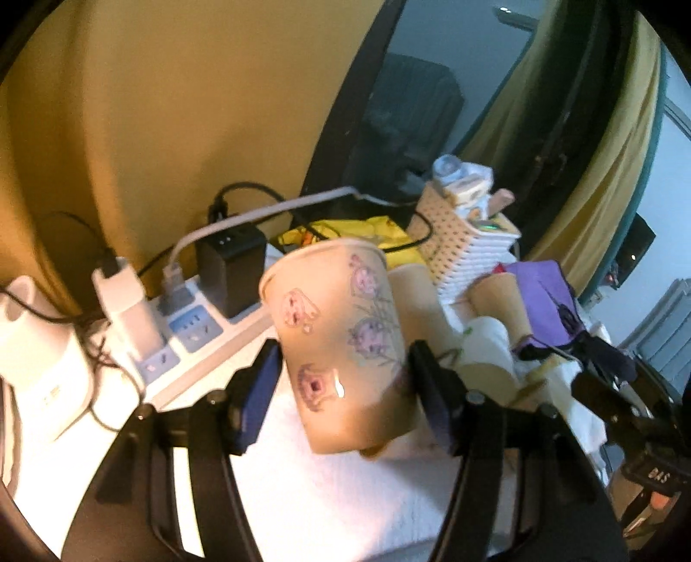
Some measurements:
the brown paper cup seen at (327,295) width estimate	5.1 cm.
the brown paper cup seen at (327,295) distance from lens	10.5 cm.
